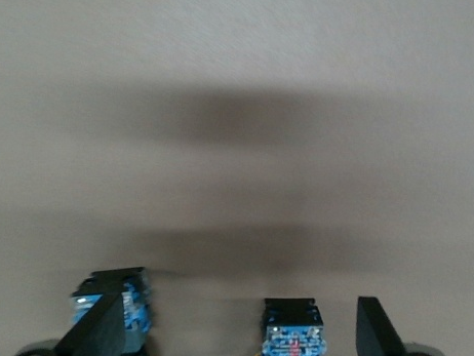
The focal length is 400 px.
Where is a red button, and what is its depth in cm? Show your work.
Pixel: (291, 350)
Edges: (260, 352), (325, 352)
Span in pixels = 325 − 260 = 65 px
Actual span ≈ 3.8 cm
Depth = focal length × actual span ÷ span in pixels = 400 × 3.8 ÷ 65 = 23.4 cm
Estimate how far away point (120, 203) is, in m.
0.231
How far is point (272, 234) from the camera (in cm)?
24.0
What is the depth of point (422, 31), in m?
0.216
